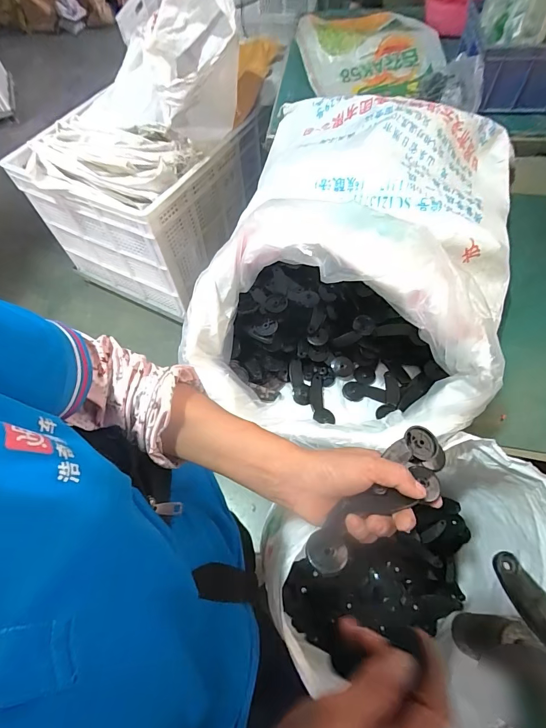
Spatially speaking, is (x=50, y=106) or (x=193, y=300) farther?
(x=50, y=106)

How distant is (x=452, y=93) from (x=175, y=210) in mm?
741

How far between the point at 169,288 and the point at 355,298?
0.88 m

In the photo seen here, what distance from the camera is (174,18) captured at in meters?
0.77

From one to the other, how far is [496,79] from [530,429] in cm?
61.3

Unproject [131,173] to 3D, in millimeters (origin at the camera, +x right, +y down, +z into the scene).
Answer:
(-386, -518, 1002)

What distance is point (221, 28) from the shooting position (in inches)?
28.59

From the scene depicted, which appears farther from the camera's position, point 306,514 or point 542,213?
point 542,213

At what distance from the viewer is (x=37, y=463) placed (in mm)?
203

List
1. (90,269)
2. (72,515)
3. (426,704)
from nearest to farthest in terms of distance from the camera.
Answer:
(72,515) → (426,704) → (90,269)

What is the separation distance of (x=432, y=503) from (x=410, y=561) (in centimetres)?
39.0

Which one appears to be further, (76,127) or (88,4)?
(88,4)

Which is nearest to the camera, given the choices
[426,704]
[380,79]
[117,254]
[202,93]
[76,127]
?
[426,704]

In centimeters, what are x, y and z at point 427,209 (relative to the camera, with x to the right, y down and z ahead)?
(21.5, -21.5, 51.1)

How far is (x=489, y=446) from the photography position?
1.528ft

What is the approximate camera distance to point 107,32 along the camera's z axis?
1363 mm

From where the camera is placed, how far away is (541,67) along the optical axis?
613 millimetres

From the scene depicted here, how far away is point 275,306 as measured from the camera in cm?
55.4

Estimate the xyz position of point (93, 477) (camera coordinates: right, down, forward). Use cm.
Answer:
(-11.2, 7.1, 23.0)

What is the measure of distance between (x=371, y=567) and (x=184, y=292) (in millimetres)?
997

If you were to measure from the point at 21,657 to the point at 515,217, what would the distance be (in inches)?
29.22

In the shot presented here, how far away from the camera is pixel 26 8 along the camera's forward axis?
134.6cm

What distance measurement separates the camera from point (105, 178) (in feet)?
3.31
